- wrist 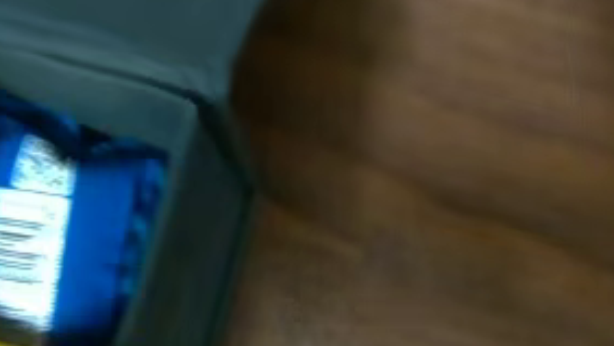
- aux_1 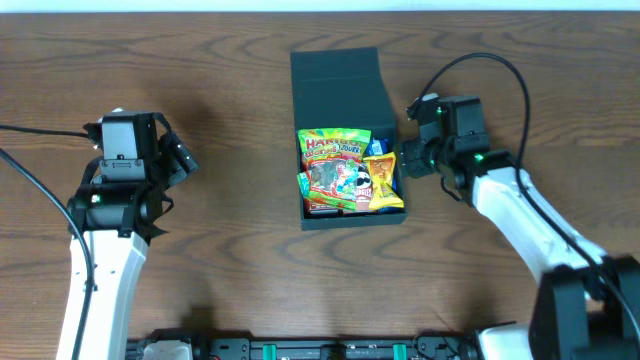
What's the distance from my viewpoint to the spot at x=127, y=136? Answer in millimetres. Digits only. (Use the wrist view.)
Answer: 143
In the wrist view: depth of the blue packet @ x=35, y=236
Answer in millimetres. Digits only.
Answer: 138
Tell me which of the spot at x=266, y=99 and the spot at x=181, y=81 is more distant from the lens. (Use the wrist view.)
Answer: spot at x=266, y=99
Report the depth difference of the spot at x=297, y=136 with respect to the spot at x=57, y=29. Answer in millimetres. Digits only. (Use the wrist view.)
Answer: 75
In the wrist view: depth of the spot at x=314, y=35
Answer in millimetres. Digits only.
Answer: 196
